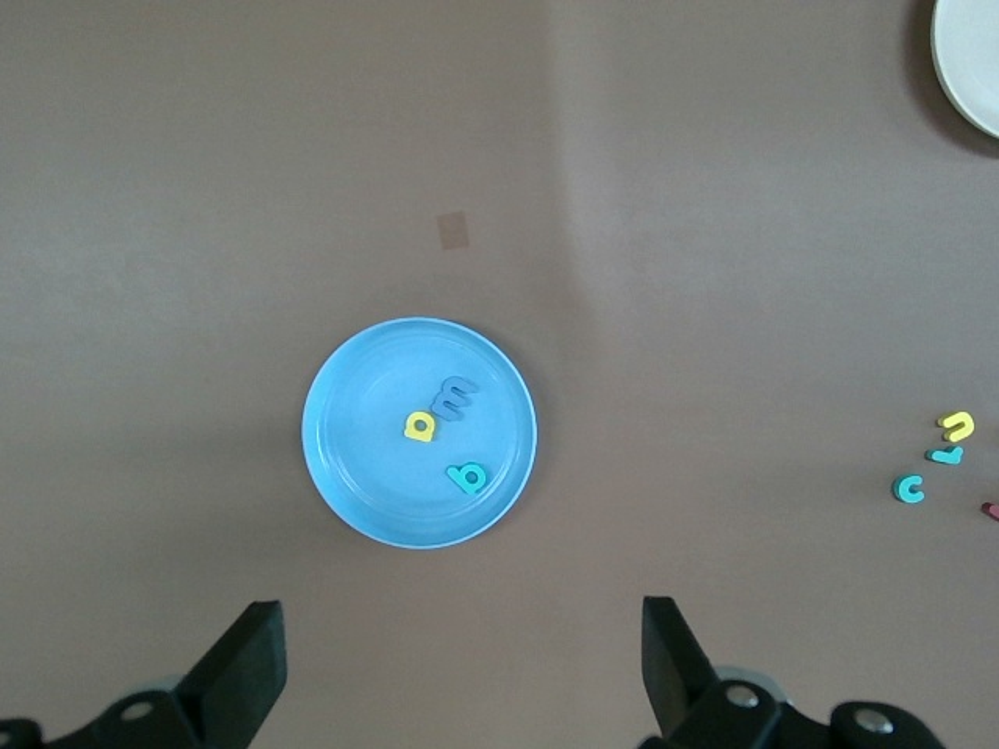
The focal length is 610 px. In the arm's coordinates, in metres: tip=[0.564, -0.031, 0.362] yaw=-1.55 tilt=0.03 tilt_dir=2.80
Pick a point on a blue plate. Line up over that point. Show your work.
Blue plate: pixel (359, 453)
Going straight down, the gripper lands at: (497, 405)
Gap right in the image ≈ -0.121 m
Gap up in the image ≈ -0.039 m
Image right, in the arm's axes = (cos(yaw), sin(yaw)) = (cos(-1.55), sin(-1.55)) = (0.021, -1.000)
Image up, in the arm's axes = (-sin(yaw), cos(yaw)) = (1.000, 0.021)
Move = gap right · image right + gap up · image up = -0.121 · (0.021, -1.000) + (-0.039) · (1.000, 0.021) = (-0.042, 0.120) m
New position = tip + move = (0.564, -0.031) + (-0.042, 0.120) = (0.522, 0.089) m
Length of the move = √((-0.042)² + 0.120²) = 0.127 m
Lined up before the move (within 0.02 m)? 0.127 ≥ 0.02, so no
